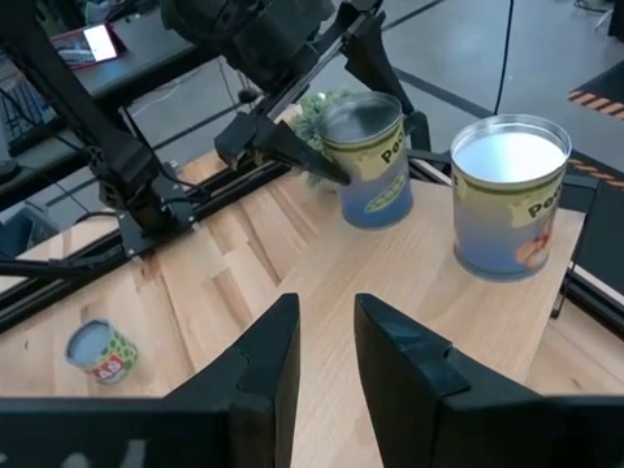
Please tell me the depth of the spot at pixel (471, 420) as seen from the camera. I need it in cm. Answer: The spot at pixel (471, 420) sits about 5.4 cm away.
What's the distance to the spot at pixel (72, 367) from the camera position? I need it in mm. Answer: Close to 556 mm.
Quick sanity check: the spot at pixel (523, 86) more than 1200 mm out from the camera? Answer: yes
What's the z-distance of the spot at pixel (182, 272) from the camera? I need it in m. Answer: That's 0.626 m.
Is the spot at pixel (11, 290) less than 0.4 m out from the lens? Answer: no
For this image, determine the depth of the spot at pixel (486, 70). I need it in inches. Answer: I'd estimate 90.6 in.
